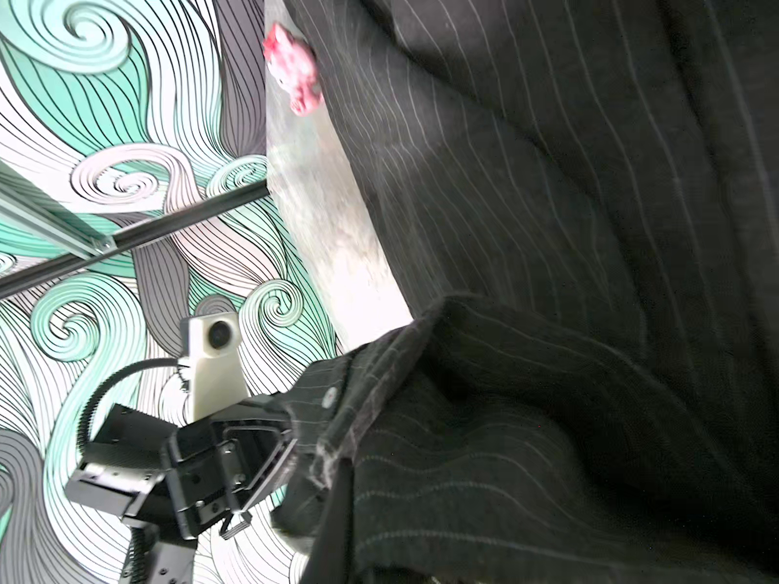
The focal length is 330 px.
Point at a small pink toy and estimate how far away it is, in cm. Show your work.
Pixel: (290, 55)
Opposite edges: (275, 78), (314, 55)
Size in the image = sqrt((314 - 275)^2 + (78 - 55)^2) = 45 px
Actual size: about 4.1 cm
Distance = focal length * actual size / size in the image = 330 * 4.1 / 45 = 30.1 cm
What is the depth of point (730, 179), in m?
0.09
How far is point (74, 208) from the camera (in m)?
0.58
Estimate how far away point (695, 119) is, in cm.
9.4
